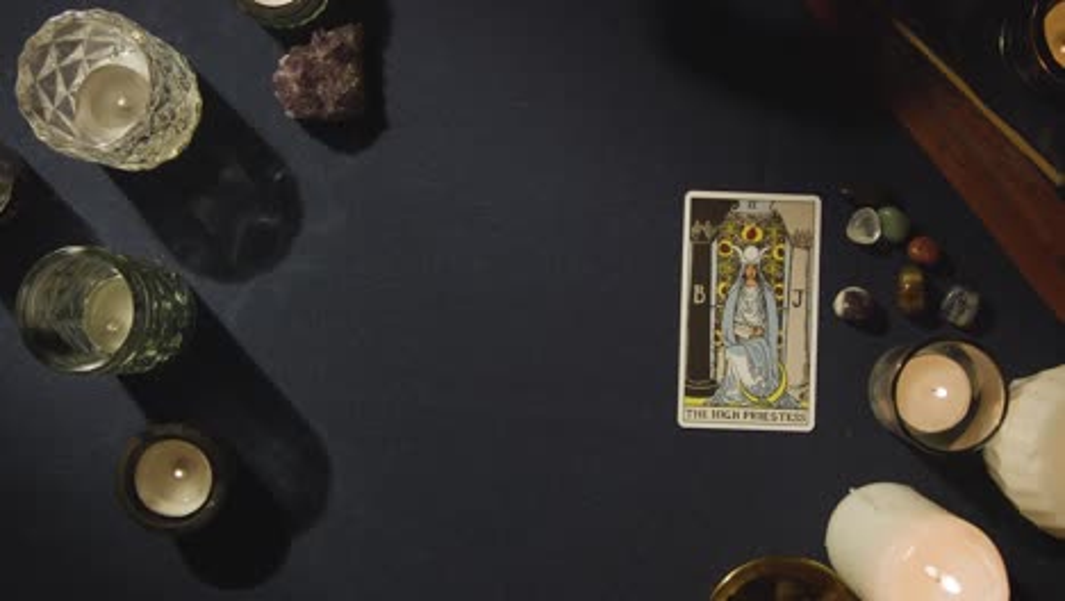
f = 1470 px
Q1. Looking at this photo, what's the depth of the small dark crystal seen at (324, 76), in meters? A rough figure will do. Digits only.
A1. 0.73

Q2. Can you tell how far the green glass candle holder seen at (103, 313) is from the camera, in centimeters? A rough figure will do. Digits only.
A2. 72

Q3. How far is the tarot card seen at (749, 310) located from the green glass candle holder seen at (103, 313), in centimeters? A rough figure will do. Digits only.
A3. 32

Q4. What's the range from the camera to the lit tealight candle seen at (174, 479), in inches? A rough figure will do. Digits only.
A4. 29

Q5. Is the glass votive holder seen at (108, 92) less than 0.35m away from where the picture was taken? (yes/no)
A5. no

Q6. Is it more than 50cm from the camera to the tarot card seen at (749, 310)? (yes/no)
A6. yes

